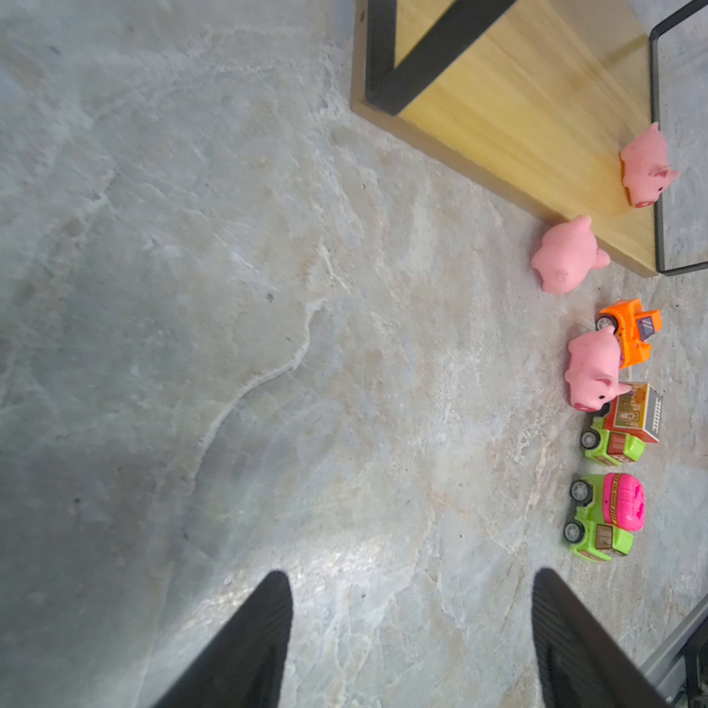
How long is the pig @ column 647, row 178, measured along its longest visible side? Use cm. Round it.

roughly 4cm

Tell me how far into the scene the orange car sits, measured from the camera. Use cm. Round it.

roughly 27cm

